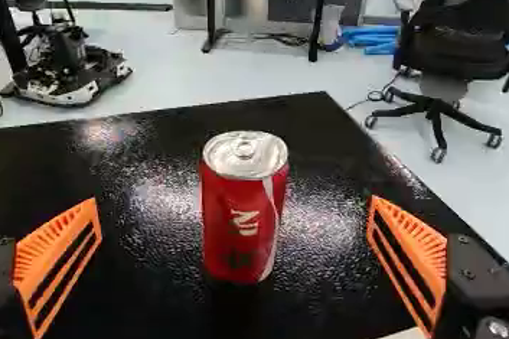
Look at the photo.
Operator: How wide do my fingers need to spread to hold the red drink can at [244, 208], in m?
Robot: 0.054 metres
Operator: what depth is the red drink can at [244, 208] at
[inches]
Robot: 8.3 inches
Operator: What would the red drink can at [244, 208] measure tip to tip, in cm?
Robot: 11.2 centimetres
